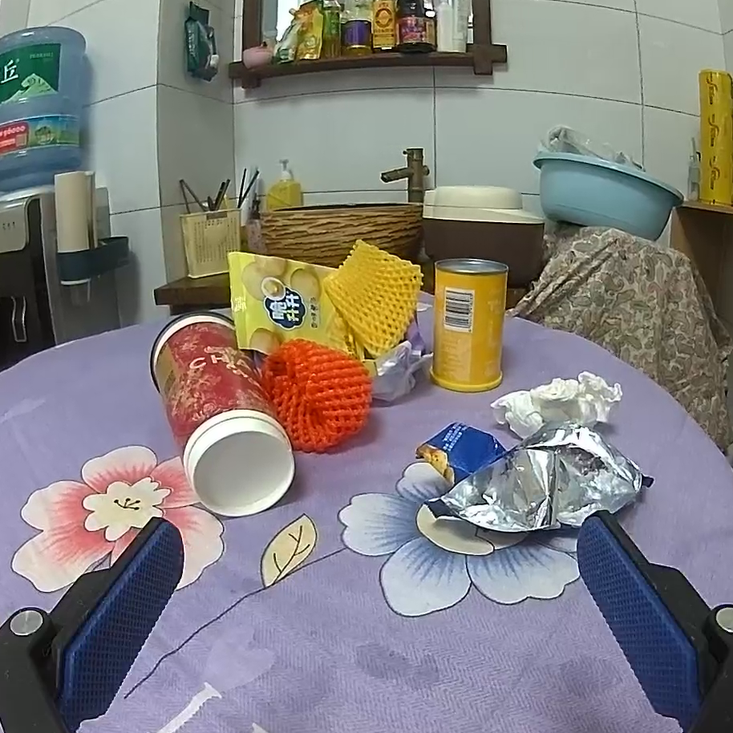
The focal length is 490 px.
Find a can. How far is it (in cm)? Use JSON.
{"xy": [469, 287], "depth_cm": 41.0}
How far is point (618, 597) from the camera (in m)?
0.09
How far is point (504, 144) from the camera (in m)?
1.20
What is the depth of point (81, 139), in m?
0.95
